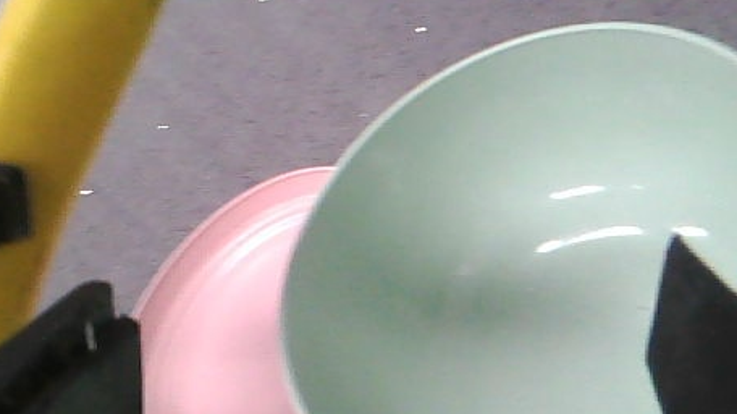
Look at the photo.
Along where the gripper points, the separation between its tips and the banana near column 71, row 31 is 6.9 cm.
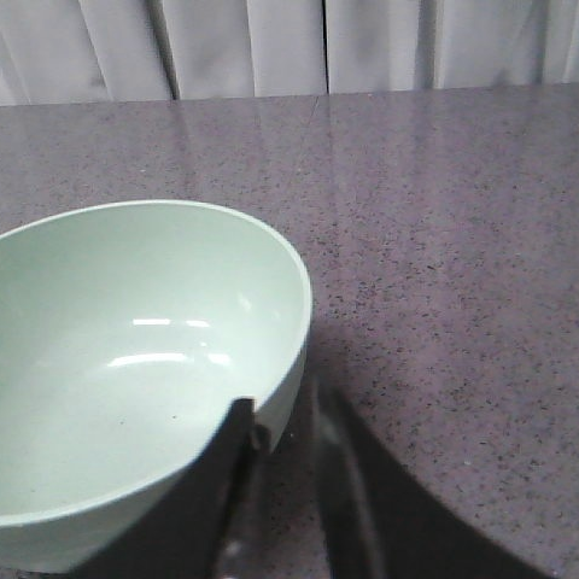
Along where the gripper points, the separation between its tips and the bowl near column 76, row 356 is 20.6 cm.
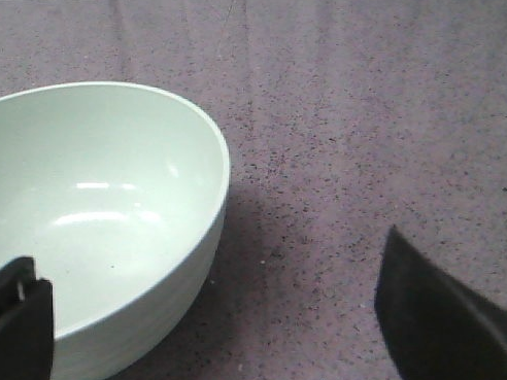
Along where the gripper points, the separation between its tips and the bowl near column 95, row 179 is 22.7 cm.
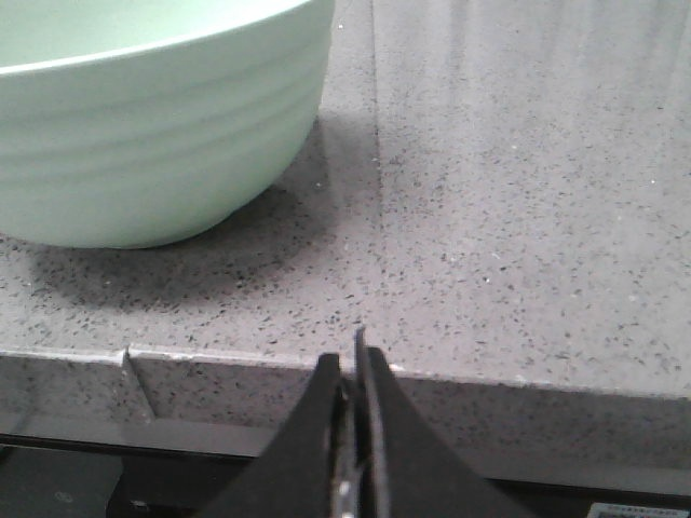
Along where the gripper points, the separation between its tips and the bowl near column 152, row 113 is 6.4 cm.
